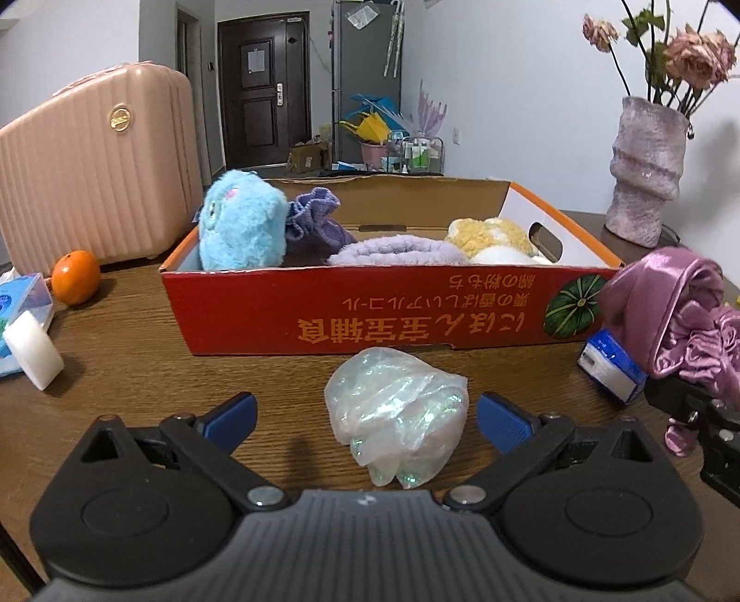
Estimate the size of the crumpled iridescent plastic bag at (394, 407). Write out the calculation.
Real size ~ 5.6 cm
Opposite edges: (368, 473), (415, 357)
Size in pixels = sqrt((415 - 368)**2 + (473 - 357)**2) = 125 px
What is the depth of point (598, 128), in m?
0.686
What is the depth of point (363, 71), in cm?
230.3
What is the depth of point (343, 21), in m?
2.010
